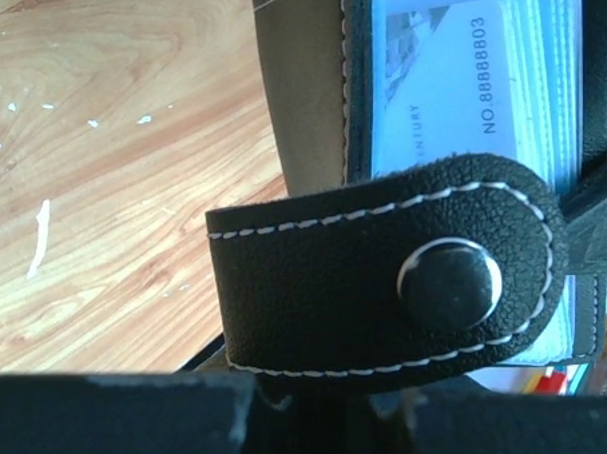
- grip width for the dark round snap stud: 0.013 metres
